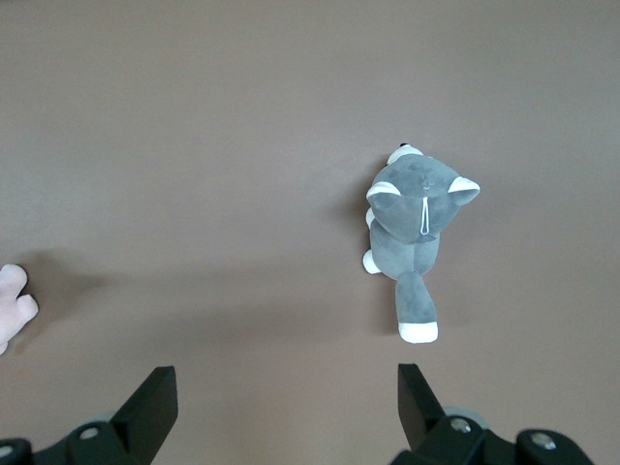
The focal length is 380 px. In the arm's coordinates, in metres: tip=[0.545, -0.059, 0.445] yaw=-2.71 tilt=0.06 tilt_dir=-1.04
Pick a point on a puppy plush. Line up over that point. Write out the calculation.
Puppy plush: at (417, 194)
Where the gripper would land: (305, 255)
Offset right in the image: about 0.139 m
Offset up in the image: about 0.090 m
Image right, in the arm's axes = (cos(yaw), sin(yaw)) = (cos(-2.71), sin(-2.71)) = (-0.908, -0.418)
Image up, in the arm's axes = (-sin(yaw), cos(yaw)) = (0.418, -0.908)
Move = offset right * image right + offset up * image up = 0.139 * (-0.908, -0.418) + 0.090 * (0.418, -0.908) = (-0.089, -0.140) m
New position = tip + move = (0.545, -0.059) + (-0.089, -0.140) = (0.456, -0.199) m
Distance to move = sqrt((-0.089)^2 + (-0.140)^2) = 0.166 m
Lined up before moving (within 0.02 m)? 0.166 >= 0.02, so no
